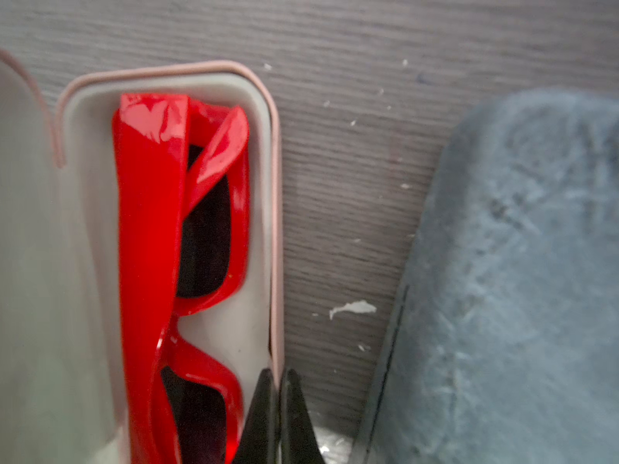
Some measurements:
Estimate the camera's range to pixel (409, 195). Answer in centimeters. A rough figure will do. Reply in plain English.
Pixel (409, 195) appears at a camera distance of 8 cm.
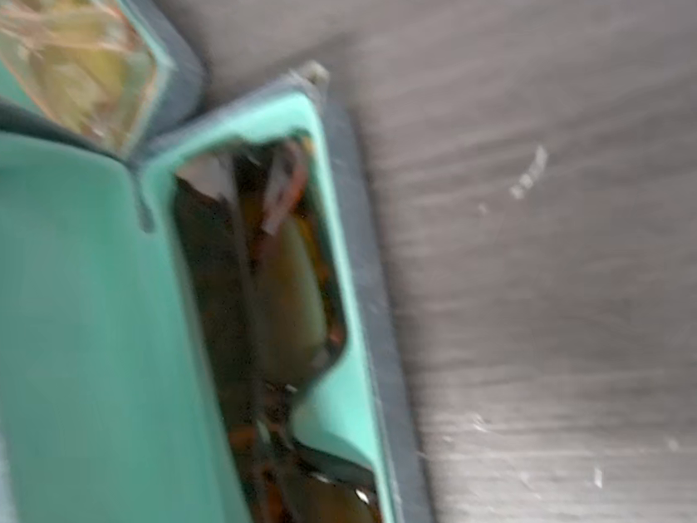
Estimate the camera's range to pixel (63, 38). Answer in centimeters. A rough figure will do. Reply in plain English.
Pixel (63, 38) appears at a camera distance of 18 cm.
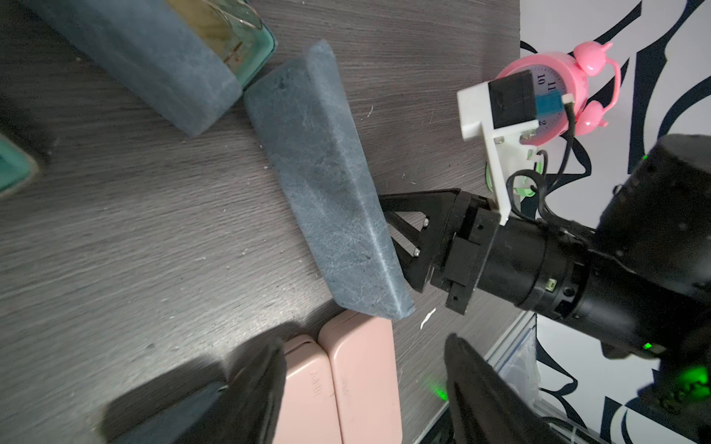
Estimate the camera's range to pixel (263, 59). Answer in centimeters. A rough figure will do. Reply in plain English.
Pixel (263, 59) appears at a camera distance of 16 cm.
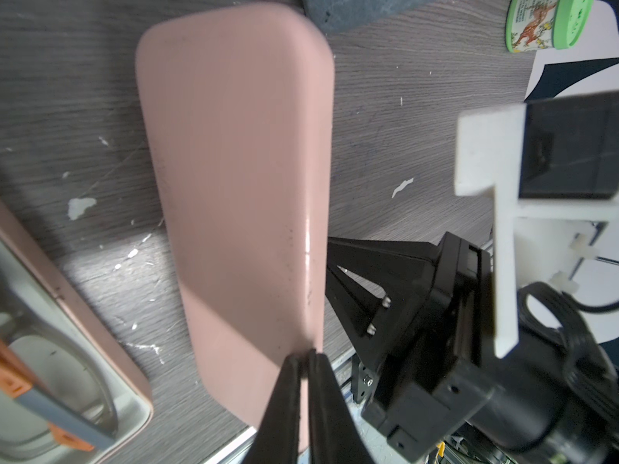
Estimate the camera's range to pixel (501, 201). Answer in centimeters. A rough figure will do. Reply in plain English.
Pixel (501, 201) appears at a camera distance of 9 cm.
